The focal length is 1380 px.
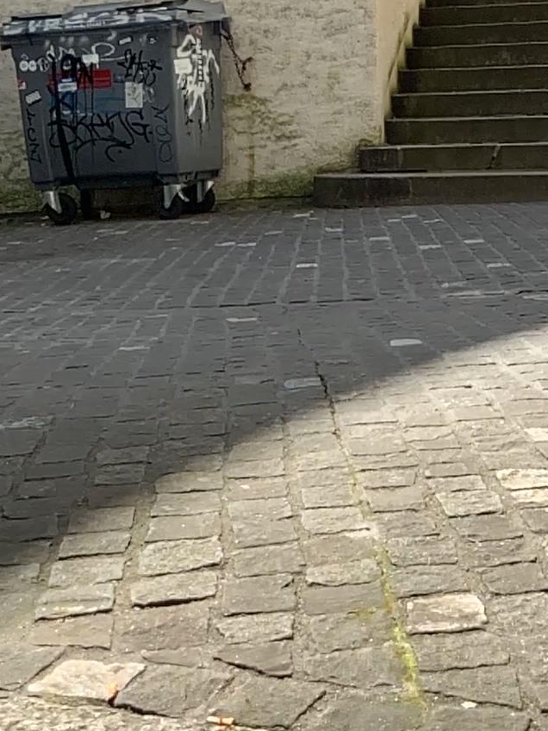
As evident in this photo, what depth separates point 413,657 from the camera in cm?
156

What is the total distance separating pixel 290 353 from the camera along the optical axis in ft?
10.8

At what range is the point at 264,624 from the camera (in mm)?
1681

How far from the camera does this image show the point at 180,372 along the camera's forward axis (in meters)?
3.16

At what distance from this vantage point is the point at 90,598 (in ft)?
5.92

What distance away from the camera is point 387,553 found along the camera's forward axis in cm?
187

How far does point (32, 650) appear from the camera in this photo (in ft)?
5.45

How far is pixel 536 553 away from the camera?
6.02 ft
